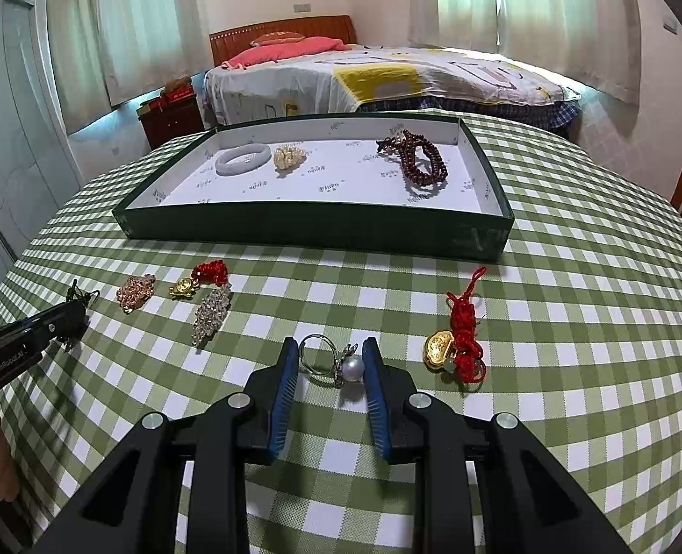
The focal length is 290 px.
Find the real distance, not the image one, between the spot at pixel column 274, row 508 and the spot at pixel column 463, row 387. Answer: about 9.8 cm
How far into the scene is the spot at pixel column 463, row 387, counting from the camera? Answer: about 11.8 cm
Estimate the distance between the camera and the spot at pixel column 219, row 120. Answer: about 162.0 cm
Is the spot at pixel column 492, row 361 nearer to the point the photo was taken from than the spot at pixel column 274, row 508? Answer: no
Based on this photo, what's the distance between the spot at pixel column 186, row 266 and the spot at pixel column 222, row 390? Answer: about 10.8 cm
